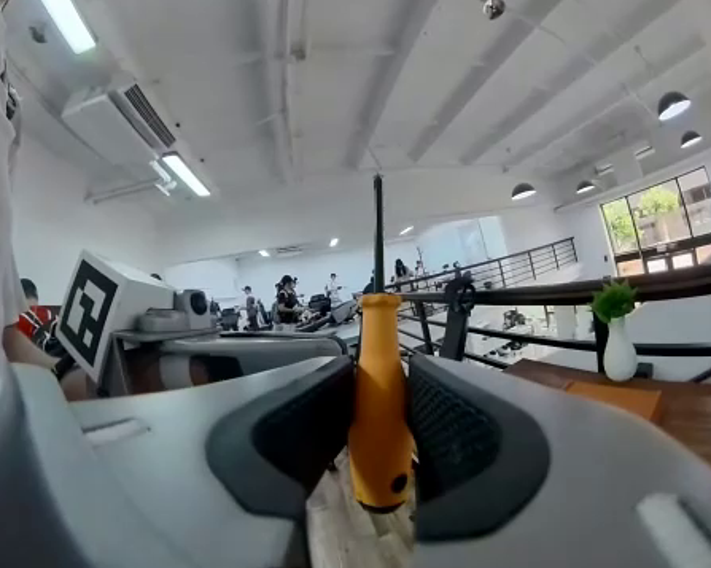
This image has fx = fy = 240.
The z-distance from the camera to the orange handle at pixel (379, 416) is 0.4 feet.
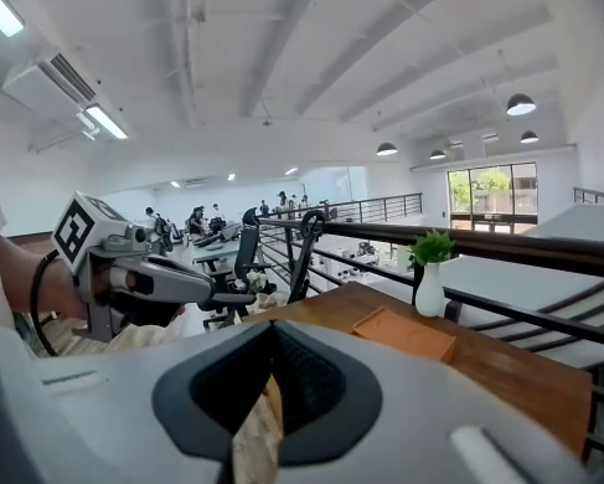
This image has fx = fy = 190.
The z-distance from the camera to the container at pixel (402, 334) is 1.5 feet.
